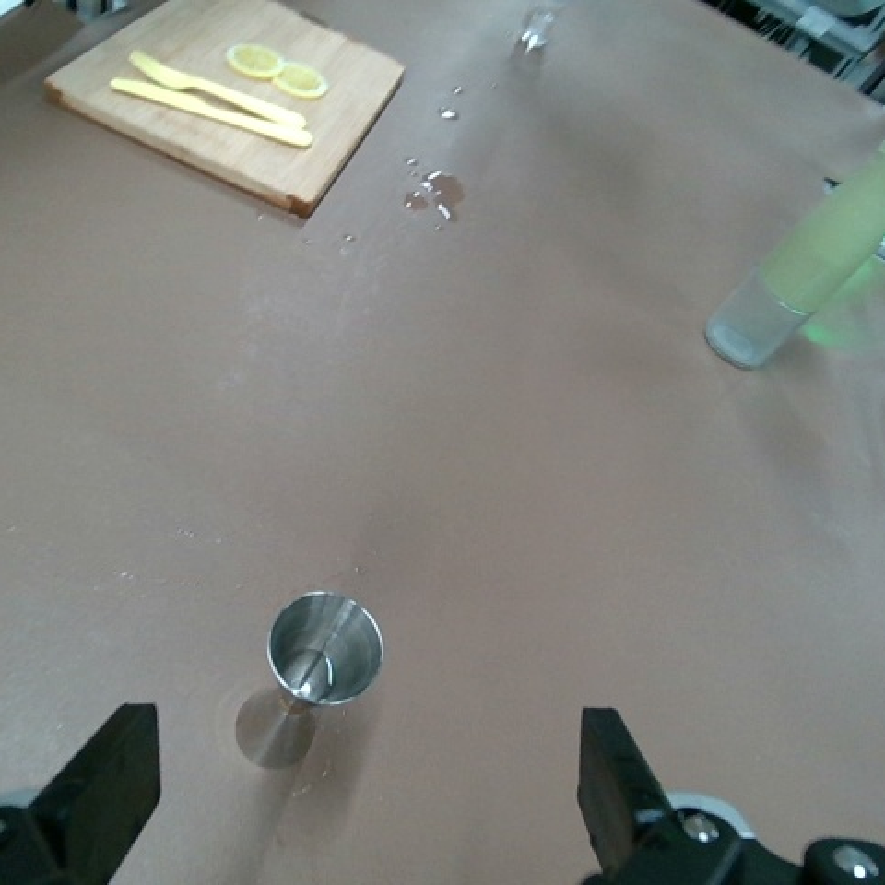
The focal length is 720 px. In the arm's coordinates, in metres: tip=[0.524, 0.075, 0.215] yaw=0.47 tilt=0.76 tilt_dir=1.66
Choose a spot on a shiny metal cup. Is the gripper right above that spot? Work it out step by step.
Shiny metal cup: at (323, 640)
Going straight down, the gripper lands at: (245, 837)
Error right in the picture: about 0.013 m
Error up in the picture: about 0.066 m
Picture right, in the arm's axes = (cos(yaw), sin(yaw)) = (cos(0.47), sin(0.47)) = (0.892, 0.453)
Picture up, in the arm's axes = (-sin(yaw), cos(yaw)) = (-0.453, 0.892)
Move = error right * picture right + error up * picture up = 0.013 * (0.892, 0.453) + 0.066 * (-0.453, 0.892) = (-0.018, 0.065) m
Goal = tip + move = (0.524, 0.075) + (-0.018, 0.065) = (0.506, 0.140) m
Length of the move = sqrt((-0.018)^2 + 0.065^2) = 0.067 m
Lined up (within 0.02 m)? 0.067 >= 0.02, so no
